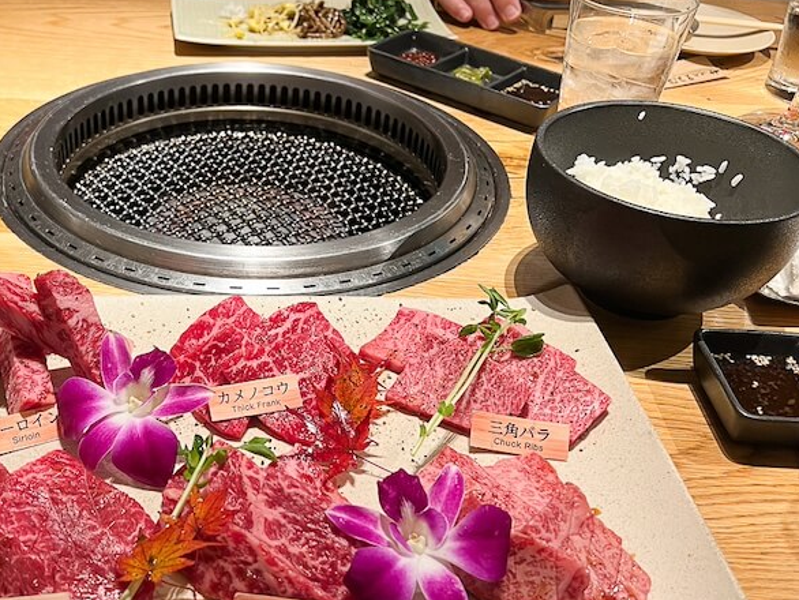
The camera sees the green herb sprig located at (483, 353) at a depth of 69 centimetres.
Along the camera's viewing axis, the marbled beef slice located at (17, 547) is 58 centimetres out.
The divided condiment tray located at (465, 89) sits 101 centimetres from the camera.
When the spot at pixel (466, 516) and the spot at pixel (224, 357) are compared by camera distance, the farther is the spot at pixel (224, 357).
